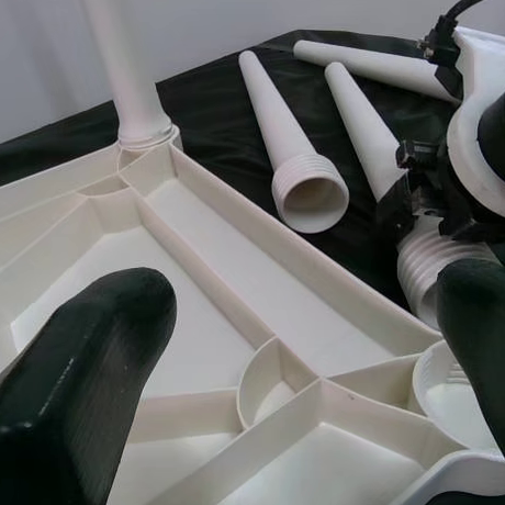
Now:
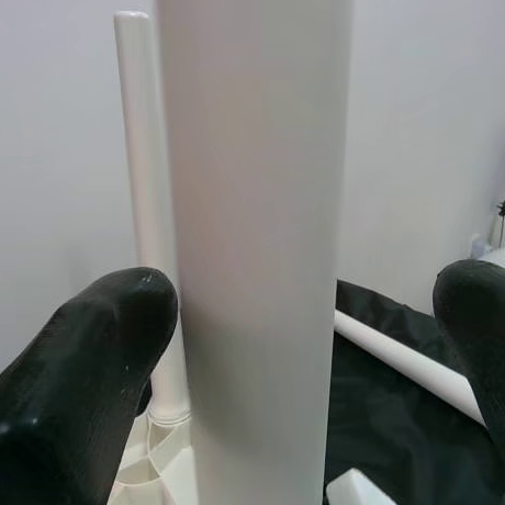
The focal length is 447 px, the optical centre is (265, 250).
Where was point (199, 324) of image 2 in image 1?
moved
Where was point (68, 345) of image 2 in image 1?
on the gripper
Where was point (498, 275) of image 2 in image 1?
on the gripper
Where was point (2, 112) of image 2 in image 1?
out of view
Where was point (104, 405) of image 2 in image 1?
on the gripper
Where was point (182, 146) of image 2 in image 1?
moved
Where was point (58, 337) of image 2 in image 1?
on the gripper
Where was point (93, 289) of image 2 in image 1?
on the gripper
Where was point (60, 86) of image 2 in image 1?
out of view
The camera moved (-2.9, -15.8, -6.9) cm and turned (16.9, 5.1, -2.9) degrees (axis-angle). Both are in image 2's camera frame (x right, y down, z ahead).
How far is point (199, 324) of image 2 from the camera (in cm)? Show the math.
In image 1: it moved, so can't triangulate
Depth ≈ 9.5 cm
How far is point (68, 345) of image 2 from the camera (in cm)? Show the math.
In image 1: it moves with the camera, so can't triangulate
Depth ≈ 6.5 cm
